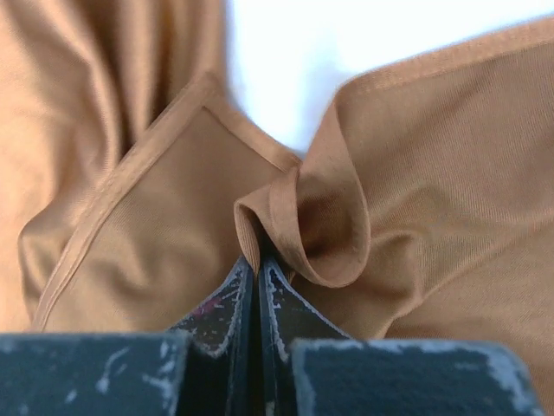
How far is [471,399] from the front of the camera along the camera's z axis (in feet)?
0.10

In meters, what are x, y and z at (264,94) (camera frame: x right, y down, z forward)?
(-0.005, -0.047, 0.154)

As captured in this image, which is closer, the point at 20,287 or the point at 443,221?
the point at 443,221

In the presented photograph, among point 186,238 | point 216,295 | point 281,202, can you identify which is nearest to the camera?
point 216,295

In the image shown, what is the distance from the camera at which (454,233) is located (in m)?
0.14

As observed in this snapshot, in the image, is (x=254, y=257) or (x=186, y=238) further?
(x=186, y=238)

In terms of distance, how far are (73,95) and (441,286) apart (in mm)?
174

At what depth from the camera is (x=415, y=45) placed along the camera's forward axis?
0.14 metres

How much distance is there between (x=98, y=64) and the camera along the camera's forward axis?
157 mm

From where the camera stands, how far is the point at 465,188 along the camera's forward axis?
13.3cm

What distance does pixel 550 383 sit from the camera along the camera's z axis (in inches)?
5.53

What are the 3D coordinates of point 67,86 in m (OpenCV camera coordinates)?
(-0.094, -0.055, 0.165)

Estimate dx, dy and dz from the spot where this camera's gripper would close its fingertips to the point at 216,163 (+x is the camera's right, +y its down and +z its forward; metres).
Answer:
(-0.017, -0.040, 0.007)

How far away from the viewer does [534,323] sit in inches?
5.41

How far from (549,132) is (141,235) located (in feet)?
0.52

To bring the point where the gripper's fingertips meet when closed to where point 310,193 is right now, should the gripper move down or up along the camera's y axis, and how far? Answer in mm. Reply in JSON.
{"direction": "up", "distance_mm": 27}

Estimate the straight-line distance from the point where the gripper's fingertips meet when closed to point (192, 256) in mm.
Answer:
29

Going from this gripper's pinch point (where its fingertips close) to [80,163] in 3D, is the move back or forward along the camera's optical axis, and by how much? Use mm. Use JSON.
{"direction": "forward", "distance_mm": 21}

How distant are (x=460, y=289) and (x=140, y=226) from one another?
5.09 inches

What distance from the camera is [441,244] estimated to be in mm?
138

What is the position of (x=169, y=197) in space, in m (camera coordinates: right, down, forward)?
(-0.045, -0.005, 0.155)

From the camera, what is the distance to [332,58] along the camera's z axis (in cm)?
14.5

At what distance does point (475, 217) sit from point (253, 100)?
9.7 centimetres

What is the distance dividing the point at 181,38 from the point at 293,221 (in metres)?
0.09

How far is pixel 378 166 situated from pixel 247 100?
0.199 feet

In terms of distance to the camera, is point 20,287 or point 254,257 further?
point 20,287

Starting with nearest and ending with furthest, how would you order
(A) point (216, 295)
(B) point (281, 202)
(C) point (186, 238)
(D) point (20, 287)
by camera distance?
(A) point (216, 295), (B) point (281, 202), (C) point (186, 238), (D) point (20, 287)
